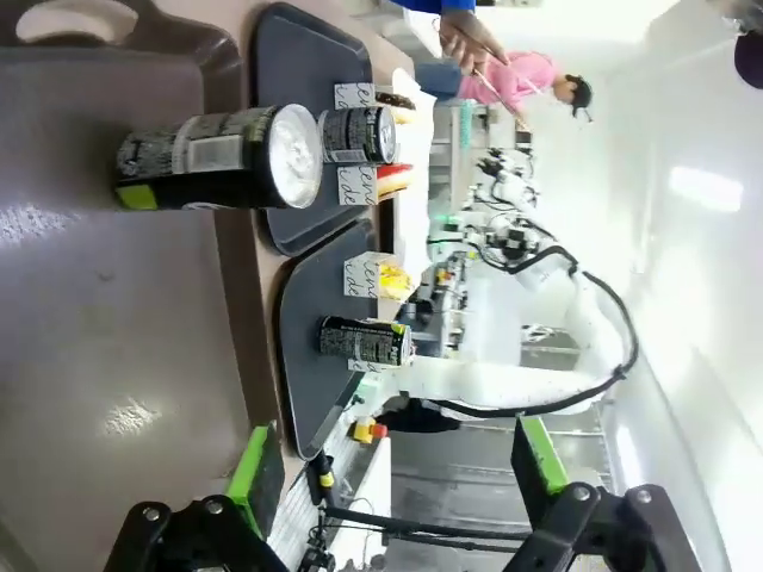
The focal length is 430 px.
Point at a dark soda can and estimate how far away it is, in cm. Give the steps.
Position in the image: (364, 340)
Edge pixels: (318, 336), (412, 345)
Size in pixels = √((412 − 318)² + (345 − 336)²) = 94 px
Actual size ≈ 11.8 cm
Distance from the camera = focal length × actual size / size in pixels = 430 × 11.8 / 94 = 54.0 cm
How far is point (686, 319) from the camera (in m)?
2.734
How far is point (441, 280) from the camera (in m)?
2.793
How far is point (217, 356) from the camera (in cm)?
33.8
